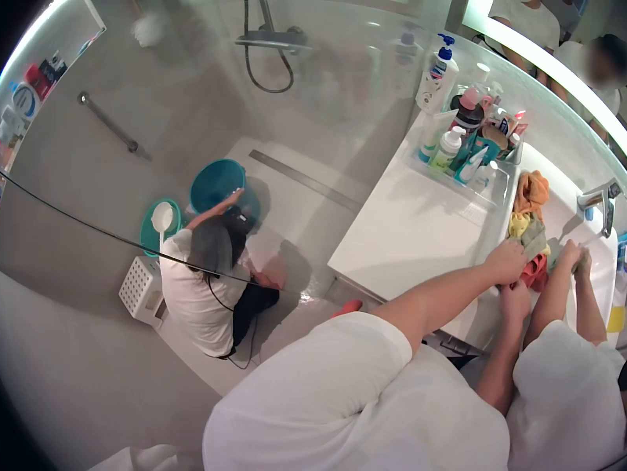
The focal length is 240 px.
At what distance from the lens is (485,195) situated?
51.5 cm

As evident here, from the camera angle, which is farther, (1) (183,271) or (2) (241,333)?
(2) (241,333)

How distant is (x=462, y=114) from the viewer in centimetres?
45.4

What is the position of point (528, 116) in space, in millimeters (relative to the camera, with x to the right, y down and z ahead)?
(592, -334, 404)

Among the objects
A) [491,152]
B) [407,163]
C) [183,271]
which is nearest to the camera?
[491,152]

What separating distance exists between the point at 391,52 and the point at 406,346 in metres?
0.68

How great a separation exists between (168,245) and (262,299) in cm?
50.8

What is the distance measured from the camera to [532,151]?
0.42 m

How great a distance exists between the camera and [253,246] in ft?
4.81

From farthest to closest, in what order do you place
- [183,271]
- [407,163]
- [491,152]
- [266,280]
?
[266,280], [183,271], [407,163], [491,152]

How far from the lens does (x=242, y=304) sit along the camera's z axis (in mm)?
962

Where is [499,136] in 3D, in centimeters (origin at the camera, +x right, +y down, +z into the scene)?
(48.2, -25.9, 45.0)

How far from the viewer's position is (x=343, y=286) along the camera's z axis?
49.68 inches

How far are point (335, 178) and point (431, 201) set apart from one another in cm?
101.0

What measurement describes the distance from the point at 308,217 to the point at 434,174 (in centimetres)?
98.2

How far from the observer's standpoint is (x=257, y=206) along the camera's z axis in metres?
1.51

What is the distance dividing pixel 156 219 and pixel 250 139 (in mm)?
901

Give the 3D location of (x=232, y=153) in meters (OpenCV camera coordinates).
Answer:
(-0.633, -0.615, 1.695)

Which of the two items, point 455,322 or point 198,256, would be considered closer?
point 455,322

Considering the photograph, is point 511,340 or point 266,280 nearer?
point 511,340

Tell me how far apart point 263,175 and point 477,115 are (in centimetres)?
137.0

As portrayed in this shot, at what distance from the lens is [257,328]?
1252mm

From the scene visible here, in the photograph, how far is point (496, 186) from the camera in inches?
19.95
